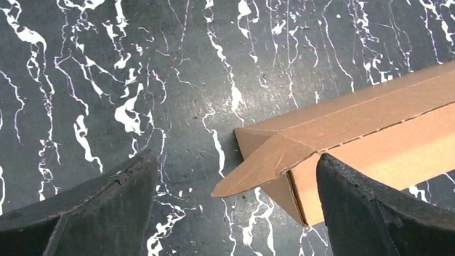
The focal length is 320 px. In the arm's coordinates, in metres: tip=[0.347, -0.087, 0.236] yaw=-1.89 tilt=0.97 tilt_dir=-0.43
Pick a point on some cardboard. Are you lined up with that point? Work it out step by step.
Cardboard: pixel (431, 136)
Spot straight below the gripper: (209, 147)
Offset right in the picture: about 0.135 m
Offset up in the picture: about 0.010 m
Picture right, in the arm's axes = (cos(yaw), sin(yaw)) = (cos(-1.89), sin(-1.89)) = (-0.314, -0.949)
Picture up, in the arm's axes = (-sin(yaw), cos(yaw)) = (0.949, -0.314)
Move = offset right * picture right + offset up * picture up = 0.135 * (-0.314, -0.949) + 0.010 * (0.949, -0.314) = (-0.033, -0.131) m
Target = tip + move = (0.347, -0.087) + (-0.033, -0.131) = (0.314, -0.218) m
Distance to move = sqrt((-0.033)^2 + (-0.131)^2) = 0.135 m
Lined up (within 0.02 m)? 0.135 >= 0.02, so no
